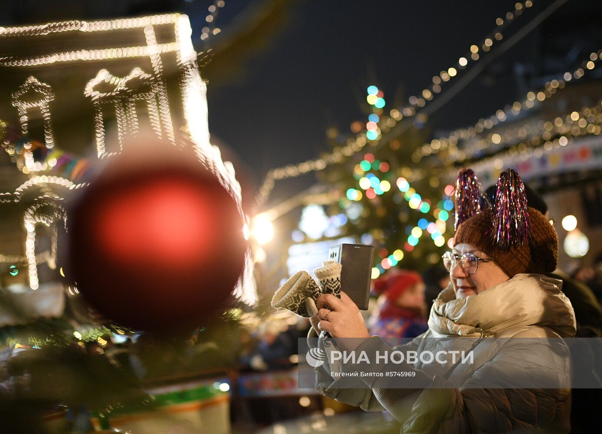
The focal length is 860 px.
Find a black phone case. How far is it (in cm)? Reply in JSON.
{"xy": [355, 270], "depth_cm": 177.4}
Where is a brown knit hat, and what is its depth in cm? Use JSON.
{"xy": [514, 254], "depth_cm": 191.4}
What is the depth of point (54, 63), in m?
1.17
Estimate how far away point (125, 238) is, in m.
1.19
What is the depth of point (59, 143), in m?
1.16
